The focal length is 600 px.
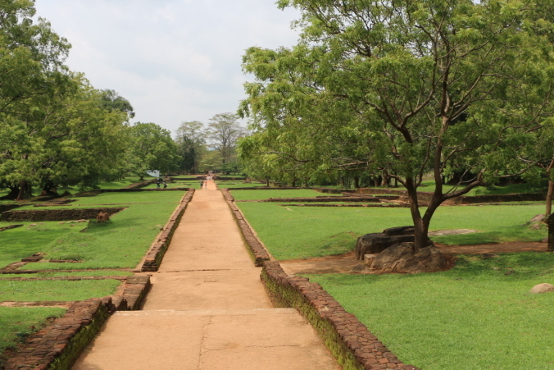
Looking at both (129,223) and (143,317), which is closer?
(143,317)

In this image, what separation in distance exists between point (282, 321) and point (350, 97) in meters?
5.18

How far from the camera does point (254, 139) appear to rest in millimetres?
12491

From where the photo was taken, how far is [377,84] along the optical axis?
11.5 meters

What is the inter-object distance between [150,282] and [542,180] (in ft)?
99.1

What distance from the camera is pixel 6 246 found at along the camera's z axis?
61.4 feet

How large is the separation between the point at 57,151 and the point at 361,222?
2340cm

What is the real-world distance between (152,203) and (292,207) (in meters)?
8.30

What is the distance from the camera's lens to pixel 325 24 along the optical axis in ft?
38.8

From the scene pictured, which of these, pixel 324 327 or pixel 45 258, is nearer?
pixel 324 327

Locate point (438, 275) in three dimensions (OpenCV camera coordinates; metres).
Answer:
(3.08, 1.73, 11.35)

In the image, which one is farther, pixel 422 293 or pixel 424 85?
pixel 424 85

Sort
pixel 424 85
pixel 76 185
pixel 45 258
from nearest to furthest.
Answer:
pixel 424 85, pixel 45 258, pixel 76 185

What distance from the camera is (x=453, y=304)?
8.07m

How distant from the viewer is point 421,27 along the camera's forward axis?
11720 millimetres

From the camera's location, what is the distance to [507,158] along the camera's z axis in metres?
12.0

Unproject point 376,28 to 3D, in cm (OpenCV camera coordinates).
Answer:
(193, -302, 1175)

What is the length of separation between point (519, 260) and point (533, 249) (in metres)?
2.01

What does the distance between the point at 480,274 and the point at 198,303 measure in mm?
5283

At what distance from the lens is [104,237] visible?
739 inches

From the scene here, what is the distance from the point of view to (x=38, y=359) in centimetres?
537

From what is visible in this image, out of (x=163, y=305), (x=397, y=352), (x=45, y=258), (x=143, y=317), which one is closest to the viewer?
(x=397, y=352)

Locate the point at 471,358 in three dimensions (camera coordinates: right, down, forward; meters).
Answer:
(1.84, 1.63, 5.56)
